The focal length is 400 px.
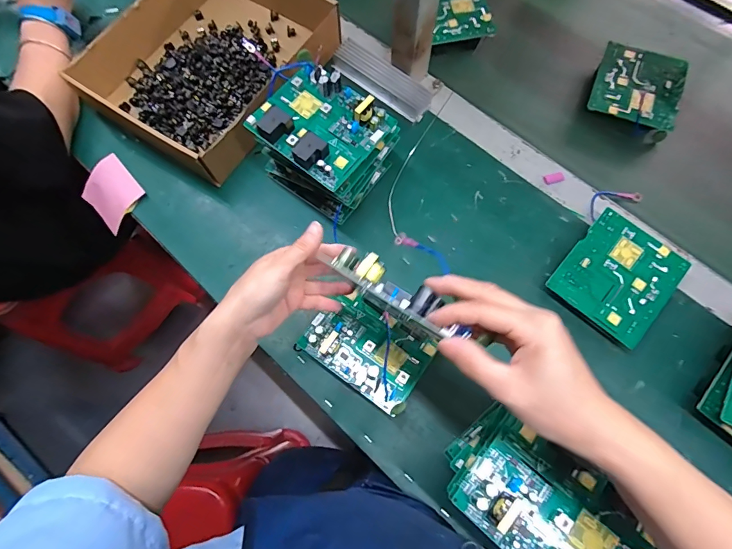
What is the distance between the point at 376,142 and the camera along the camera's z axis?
0.442 metres

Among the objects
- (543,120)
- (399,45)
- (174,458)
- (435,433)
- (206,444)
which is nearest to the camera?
(174,458)

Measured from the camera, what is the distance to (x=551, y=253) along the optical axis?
49.5cm

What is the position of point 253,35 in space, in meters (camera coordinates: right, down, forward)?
(-0.172, -0.365, 0.608)

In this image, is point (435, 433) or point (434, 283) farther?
point (435, 433)

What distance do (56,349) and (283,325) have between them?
3.721 ft

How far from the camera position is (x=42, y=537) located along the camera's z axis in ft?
0.741

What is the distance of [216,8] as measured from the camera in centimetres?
64.0

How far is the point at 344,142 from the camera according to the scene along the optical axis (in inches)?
17.39

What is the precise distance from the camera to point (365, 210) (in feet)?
1.710

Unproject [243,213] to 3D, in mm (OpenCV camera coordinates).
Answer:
(-164, -81, 534)

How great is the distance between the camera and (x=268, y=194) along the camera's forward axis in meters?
0.534

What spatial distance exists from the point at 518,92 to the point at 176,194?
0.528m

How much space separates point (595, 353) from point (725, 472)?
0.170 meters

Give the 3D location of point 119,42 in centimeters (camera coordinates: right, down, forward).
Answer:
(-34.7, -32.7, 56.0)

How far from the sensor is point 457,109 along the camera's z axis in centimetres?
56.3

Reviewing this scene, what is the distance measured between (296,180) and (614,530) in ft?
1.542

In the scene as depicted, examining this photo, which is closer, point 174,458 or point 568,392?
point 568,392

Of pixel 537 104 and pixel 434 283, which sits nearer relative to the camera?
pixel 434 283

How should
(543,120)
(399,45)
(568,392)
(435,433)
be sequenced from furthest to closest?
(543,120), (399,45), (435,433), (568,392)

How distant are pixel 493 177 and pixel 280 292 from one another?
351 millimetres

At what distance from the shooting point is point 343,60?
570mm

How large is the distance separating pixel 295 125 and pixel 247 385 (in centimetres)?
87.7
